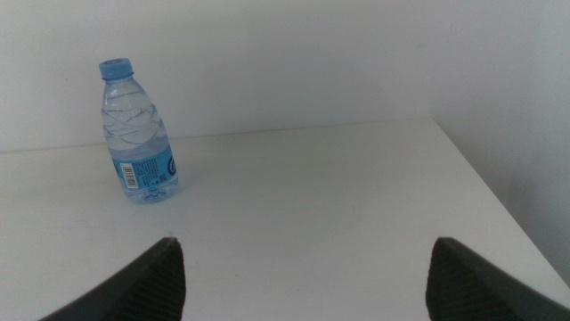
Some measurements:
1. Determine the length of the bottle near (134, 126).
Along its longest axis, the bottle near (134, 126) measures 6.5 inches.
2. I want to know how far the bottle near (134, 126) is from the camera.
The bottle near (134, 126) has a depth from the camera of 17.3 inches.
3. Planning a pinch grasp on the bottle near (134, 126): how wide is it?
The bottle near (134, 126) measures 2.5 inches across.
